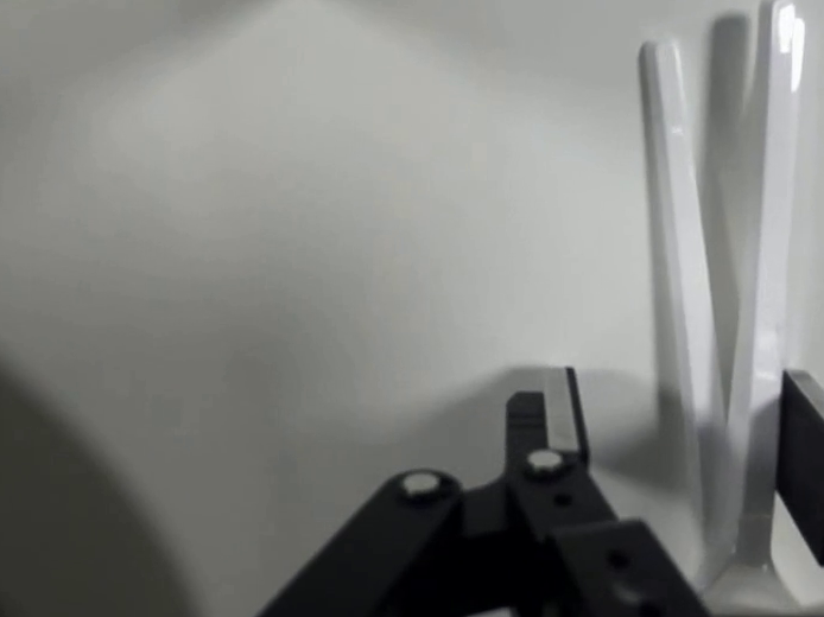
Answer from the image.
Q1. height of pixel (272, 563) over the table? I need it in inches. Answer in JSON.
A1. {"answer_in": 0.0}

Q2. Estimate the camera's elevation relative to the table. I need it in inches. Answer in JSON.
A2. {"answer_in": 6.3}

